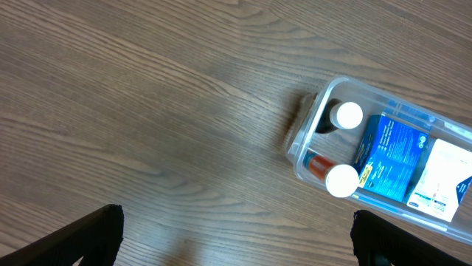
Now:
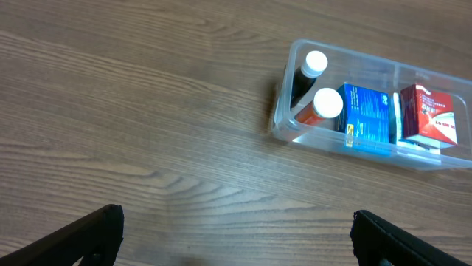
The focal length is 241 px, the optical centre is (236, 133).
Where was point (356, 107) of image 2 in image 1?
[384, 147]
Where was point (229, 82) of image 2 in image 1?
[252, 87]
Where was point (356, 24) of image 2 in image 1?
[432, 25]
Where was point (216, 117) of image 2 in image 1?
[230, 125]
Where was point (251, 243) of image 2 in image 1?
[240, 247]
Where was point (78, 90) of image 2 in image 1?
[92, 75]
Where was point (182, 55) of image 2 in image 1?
[204, 45]
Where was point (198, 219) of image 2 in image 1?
[196, 220]
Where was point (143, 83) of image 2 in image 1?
[158, 76]
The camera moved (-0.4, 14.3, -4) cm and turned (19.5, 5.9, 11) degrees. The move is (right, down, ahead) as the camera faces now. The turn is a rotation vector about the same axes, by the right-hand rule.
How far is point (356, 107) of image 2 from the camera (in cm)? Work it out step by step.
Match in image 1: (384, 147)
Lens distortion: small
Without the rotation = (384, 147) rotated by (-19.5, -5.9, -11) degrees = (367, 203)
Shift in y = 203 - 107 = 96 px
Pixels from centre = 203 - 133 = 70 px
Depth = (focal length * move down - pixels from centre * move ahead) / shift = (241 * 14.3 - 70 * (-4)) / 96 = (3446.3 - (-280)) / 96 = 3726.3 / 96 = 38.8 cm
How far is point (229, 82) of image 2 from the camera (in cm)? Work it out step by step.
Match in image 1: (252, 87)
Lens distortion: small
Without the rotation = (252, 87) rotated by (-19.5, -5.9, -11) degrees = (226, 170)
Shift in y = 170 - 82 = 88 px
Pixels from centre = 170 - 133 = 37 px
Depth = (focal length * move down - pixels from centre * move ahead) / shift = (241 * 14.3 - 37 * (-4)) / 88 = (3446.3 - (-148)) / 88 = 3594.3 / 88 = 40.8 cm
